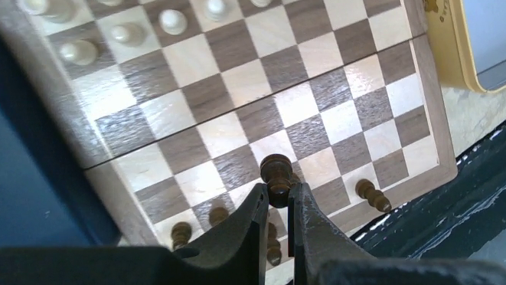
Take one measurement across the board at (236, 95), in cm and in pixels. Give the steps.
Physical size: about 30.2 cm
Endpoints: (43, 97), (439, 93)
Size in the image = sqrt((439 - 43)^2 + (97 - 93)^2) = 396 px
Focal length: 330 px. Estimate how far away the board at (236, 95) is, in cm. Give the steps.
Depth = focal length * physical size / size in the image = 330 * 30.2 / 396 = 25.2 cm
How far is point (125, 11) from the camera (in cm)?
21.5
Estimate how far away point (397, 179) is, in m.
0.30
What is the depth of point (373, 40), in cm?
26.4
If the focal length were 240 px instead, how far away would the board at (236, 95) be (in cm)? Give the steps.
Depth = focal length * physical size / size in the image = 240 * 30.2 / 396 = 18.3 cm
